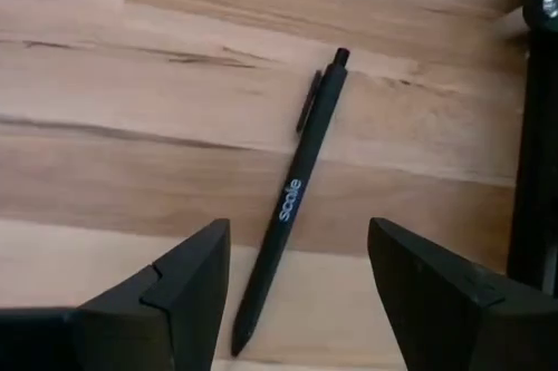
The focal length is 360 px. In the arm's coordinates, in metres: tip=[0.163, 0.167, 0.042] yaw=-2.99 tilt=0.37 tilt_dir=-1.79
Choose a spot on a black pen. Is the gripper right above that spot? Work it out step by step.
Black pen: at (290, 211)
Where the gripper would land: (276, 209)
Offset right in the picture ≈ 0.006 m
Offset up in the picture ≈ -0.001 m
Picture right, in the arm's axes = (cos(yaw), sin(yaw)) = (cos(-2.99), sin(-2.99)) = (-0.989, -0.151)
Picture up, in the arm's axes = (-sin(yaw), cos(yaw)) = (0.151, -0.989)
Move = offset right × picture right + offset up × picture up = 0.006 × (-0.989, -0.151) + (-0.001) × (0.151, -0.989) = (-0.006, 0.000) m
New position = tip + move = (0.163, 0.167) + (-0.006, 0.000) = (0.157, 0.167) m
Length of the move = √((-0.006)² + 0.000²) = 0.006 m
Lined up (within 0.02 m)? 0.006 < 0.02, so yes
